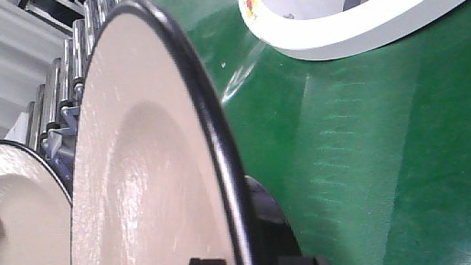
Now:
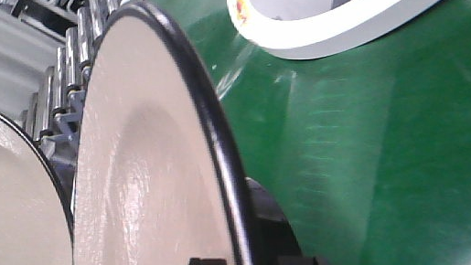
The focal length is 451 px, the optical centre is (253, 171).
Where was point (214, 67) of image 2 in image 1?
[223, 65]
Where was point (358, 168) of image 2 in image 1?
[377, 178]
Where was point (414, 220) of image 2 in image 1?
[438, 238]
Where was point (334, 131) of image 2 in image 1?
[350, 137]
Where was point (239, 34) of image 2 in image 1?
[249, 31]
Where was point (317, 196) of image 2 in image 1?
[333, 207]
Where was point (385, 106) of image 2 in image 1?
[405, 113]
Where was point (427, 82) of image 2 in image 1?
[451, 89]
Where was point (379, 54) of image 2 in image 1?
[398, 57]
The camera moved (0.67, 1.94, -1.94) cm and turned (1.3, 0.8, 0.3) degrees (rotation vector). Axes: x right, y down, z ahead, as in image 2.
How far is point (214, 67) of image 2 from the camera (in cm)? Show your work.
In image 1: (223, 65)
Lens distortion: small
Without the rotation = (223, 65) rotated by (-1.3, -0.8, -0.3) degrees = (216, 76)
Parallax in y = 76 - 67 = 9 px, too small to triangulate
Depth: about 79.2 cm
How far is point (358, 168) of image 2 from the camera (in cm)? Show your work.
In image 1: (377, 178)
Lens distortion: small
Without the rotation = (377, 178) rotated by (-1.3, -0.8, -0.3) degrees = (370, 188)
Parallax in y = 188 - 168 = 20 px
Pixels from centre = 188 - 171 = 17 px
Depth = (focal length * move down - pixels from centre * move ahead) / parallax = (451 * 1.94 - 17 * (-1.94)) / 20 = (874.94 - (-32.98)) / 20 = 907.92 / 20 = 45.4 cm
